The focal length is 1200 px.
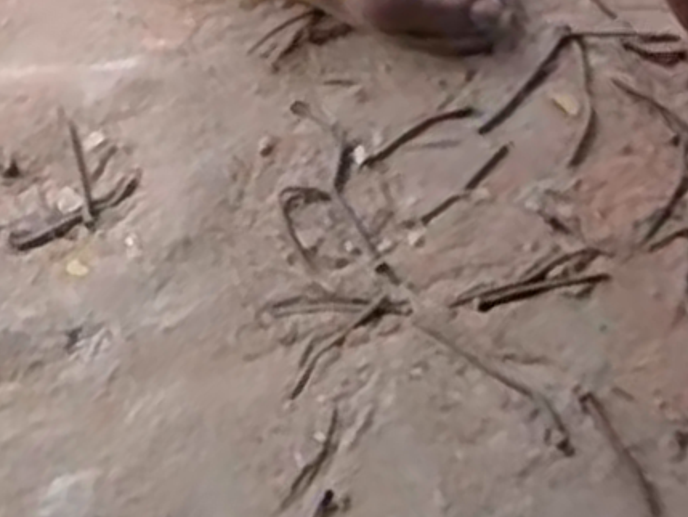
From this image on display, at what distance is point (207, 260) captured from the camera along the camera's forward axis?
64.5cm

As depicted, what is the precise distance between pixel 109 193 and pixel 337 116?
0.137 meters

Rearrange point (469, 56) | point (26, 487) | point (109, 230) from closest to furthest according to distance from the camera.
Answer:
point (26, 487)
point (109, 230)
point (469, 56)

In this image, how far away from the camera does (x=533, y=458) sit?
596mm

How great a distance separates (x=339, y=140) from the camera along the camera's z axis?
687 millimetres

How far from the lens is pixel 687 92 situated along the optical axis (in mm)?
725

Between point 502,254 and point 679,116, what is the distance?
15.1cm

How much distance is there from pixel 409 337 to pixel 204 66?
0.689ft

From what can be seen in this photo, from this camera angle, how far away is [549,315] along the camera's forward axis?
63.7 cm

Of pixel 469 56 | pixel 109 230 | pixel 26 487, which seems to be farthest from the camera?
pixel 469 56

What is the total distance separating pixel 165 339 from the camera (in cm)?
62.5

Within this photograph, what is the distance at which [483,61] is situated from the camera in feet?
2.365

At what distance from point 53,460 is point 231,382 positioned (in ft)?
0.305

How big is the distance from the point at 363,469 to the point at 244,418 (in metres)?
0.065

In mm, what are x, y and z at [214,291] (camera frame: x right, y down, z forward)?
(-68, 17, 638)

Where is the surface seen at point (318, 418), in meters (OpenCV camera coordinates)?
(-0.013, 0.078, 0.601)

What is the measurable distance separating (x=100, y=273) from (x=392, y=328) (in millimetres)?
157

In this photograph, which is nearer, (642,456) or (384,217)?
(642,456)

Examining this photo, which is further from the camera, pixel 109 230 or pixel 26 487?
pixel 109 230

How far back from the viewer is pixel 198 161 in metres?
0.671

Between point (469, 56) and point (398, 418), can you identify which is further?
point (469, 56)

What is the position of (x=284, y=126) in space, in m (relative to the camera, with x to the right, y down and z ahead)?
(-0.034, -0.076, 0.689)

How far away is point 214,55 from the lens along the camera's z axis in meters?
0.714
